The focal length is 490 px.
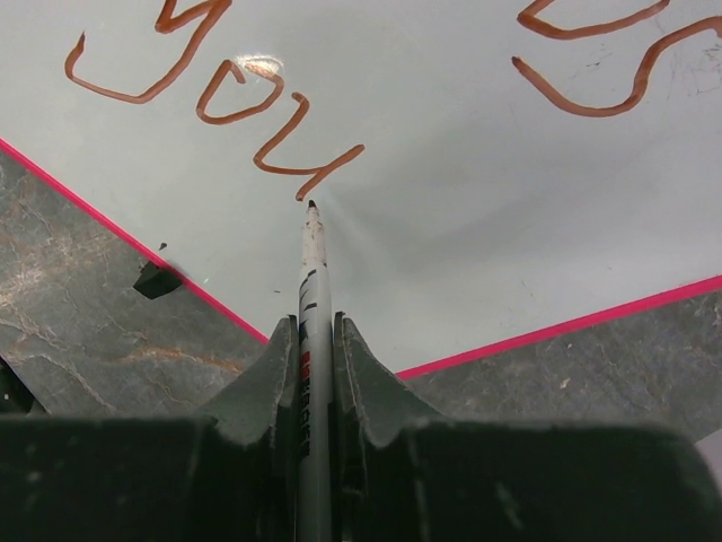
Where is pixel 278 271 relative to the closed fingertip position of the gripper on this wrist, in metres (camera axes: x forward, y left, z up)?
(0.085, 0.028, 0.017)

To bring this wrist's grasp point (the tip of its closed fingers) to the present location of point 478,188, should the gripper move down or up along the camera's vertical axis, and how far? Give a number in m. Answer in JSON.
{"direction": "up", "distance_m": 0.047}

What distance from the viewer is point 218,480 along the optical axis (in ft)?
0.11

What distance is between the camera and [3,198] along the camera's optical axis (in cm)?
23.7

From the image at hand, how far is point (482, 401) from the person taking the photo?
1.254 feet

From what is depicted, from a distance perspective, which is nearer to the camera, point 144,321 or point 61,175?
point 61,175

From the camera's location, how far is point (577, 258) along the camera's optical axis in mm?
193

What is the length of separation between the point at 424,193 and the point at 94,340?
21.3 centimetres

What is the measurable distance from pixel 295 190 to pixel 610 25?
11.6 centimetres

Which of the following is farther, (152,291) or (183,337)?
(183,337)

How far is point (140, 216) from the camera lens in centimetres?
22.4

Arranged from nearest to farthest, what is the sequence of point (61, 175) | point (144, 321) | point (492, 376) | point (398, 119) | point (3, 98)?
point (398, 119) < point (3, 98) < point (61, 175) < point (144, 321) < point (492, 376)

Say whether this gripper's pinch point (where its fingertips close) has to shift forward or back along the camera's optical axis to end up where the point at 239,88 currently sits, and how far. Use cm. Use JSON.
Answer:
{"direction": "forward", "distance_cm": 1.8}

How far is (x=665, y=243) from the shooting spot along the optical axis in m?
0.18

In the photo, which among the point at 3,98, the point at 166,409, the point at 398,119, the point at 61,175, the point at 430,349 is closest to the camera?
the point at 398,119

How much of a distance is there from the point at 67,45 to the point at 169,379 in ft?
0.65

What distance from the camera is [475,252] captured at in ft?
0.66

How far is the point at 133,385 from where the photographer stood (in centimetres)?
29.1

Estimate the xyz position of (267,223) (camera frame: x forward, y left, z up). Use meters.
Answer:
(0.212, 0.041, 0.021)

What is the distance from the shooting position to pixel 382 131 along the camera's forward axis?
0.556 feet

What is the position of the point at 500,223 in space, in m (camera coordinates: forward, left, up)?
(0.188, -0.052, 0.018)

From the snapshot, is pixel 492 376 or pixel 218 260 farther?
pixel 492 376

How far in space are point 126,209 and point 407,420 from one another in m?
0.20

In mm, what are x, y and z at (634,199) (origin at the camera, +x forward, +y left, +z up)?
(170, -92, 24)

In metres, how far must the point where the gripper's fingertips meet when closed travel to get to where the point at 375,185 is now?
0.07

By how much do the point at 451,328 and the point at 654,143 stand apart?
11.6 cm

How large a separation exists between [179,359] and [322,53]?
213 mm
